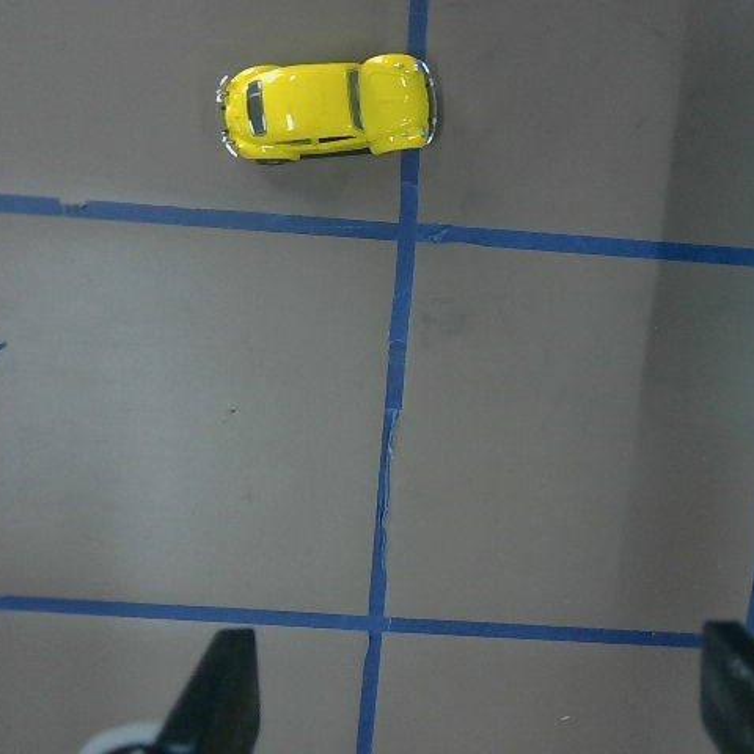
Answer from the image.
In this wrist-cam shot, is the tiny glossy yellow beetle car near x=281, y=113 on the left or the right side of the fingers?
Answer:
left
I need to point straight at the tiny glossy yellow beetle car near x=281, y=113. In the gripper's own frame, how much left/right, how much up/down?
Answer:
left 3.2 inches / up 6.7 inches
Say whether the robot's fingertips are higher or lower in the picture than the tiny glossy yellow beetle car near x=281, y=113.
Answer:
lower
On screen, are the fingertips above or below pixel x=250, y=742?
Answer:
above
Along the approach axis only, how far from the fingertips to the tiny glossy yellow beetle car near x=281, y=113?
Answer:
roughly 8.6 inches
